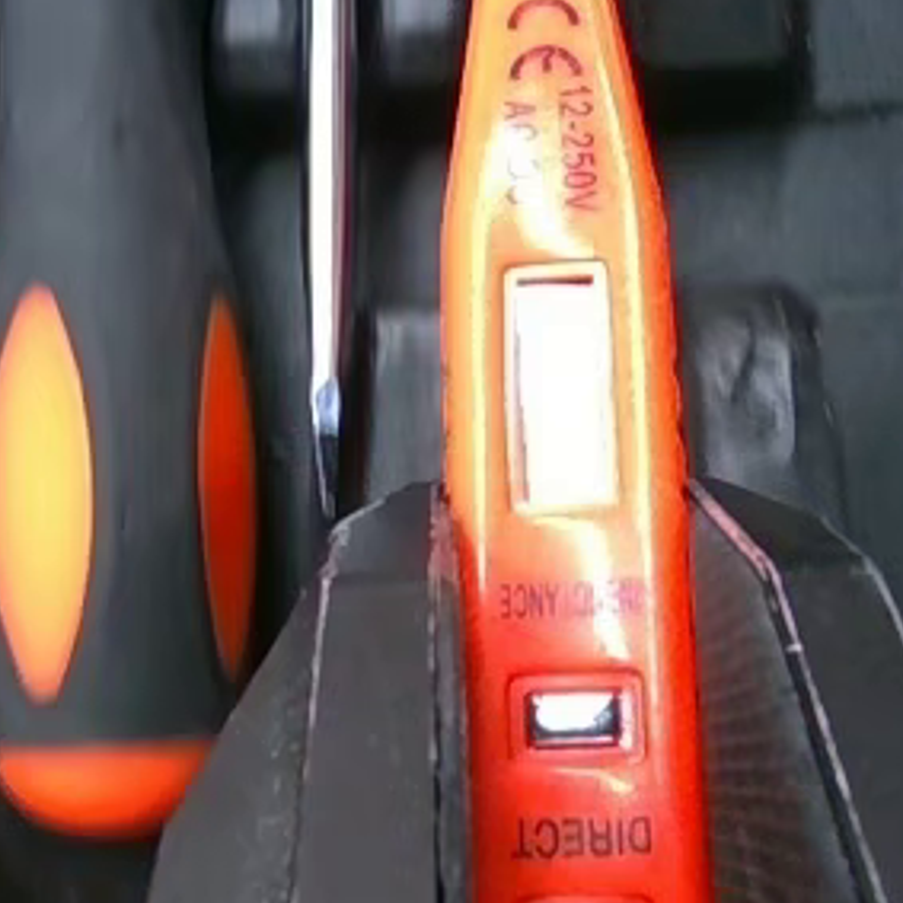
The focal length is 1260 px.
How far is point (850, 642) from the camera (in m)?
0.07
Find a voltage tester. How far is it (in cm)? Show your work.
Position in the image: (559, 298)
Opposite edges: (445, 374), (675, 361)
Apparent size = sqrt((675 - 445)^2 + (374 - 361)^2) = 230 px
True size: about 1.7 cm
Distance = focal length * true size / apparent size = 1260 * 1.7 / 230 = 9.3 cm
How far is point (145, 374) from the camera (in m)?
0.11
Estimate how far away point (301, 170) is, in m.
0.12
